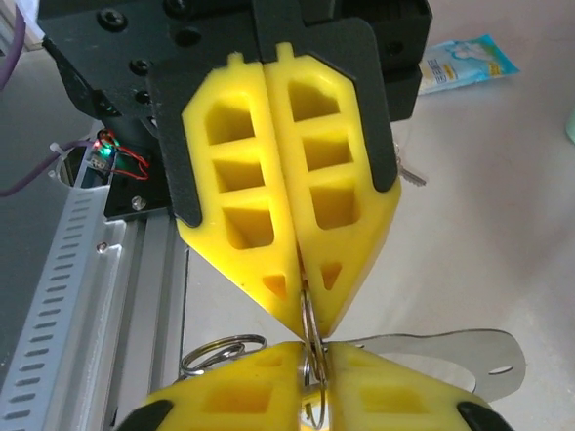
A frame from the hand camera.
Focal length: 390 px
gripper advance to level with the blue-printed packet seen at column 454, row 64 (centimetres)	39.0
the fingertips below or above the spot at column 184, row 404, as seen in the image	above
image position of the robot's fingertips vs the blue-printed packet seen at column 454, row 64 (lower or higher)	lower
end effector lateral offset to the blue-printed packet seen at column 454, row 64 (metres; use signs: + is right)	0.155
